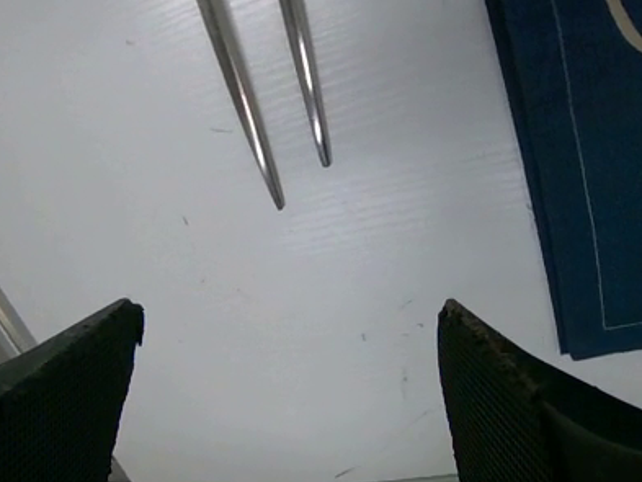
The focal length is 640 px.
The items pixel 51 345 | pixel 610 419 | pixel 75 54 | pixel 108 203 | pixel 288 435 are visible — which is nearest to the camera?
pixel 610 419

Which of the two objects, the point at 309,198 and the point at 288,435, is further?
the point at 288,435

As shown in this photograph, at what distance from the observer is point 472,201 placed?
30.0cm

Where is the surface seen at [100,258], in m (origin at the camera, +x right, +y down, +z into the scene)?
(-0.123, 0.010, 0.354)

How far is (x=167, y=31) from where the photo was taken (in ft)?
0.927

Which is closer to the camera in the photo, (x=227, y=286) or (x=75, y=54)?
(x=75, y=54)

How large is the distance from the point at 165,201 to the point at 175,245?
27 millimetres

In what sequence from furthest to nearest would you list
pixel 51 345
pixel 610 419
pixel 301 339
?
pixel 301 339
pixel 51 345
pixel 610 419

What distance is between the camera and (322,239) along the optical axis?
0.324 meters

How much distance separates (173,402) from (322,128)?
211 mm

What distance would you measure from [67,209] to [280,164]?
4.85 inches

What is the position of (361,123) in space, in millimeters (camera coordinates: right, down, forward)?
(18, -53, 290)

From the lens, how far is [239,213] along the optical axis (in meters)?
0.324

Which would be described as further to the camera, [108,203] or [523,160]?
[108,203]

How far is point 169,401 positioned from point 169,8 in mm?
240

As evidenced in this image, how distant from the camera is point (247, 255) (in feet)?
1.105

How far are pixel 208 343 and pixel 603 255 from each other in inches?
8.54

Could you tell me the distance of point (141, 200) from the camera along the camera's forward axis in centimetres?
33.0

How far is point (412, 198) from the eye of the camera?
30.4 cm

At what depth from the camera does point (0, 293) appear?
385 millimetres

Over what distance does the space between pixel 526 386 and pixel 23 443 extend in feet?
0.241

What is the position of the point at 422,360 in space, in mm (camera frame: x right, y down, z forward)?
(55, 65, 352)

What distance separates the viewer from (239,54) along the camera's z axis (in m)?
0.283
